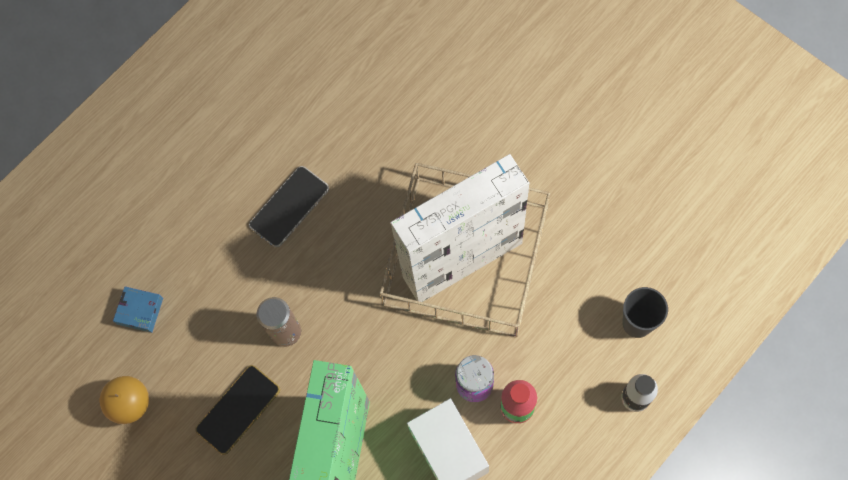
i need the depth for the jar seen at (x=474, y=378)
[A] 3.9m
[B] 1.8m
[B]
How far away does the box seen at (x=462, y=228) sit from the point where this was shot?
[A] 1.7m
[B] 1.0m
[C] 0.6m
[A]
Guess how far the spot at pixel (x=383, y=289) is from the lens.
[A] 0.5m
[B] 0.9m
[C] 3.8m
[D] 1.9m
[D]
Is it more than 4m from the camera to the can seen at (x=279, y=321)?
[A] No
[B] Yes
[A]
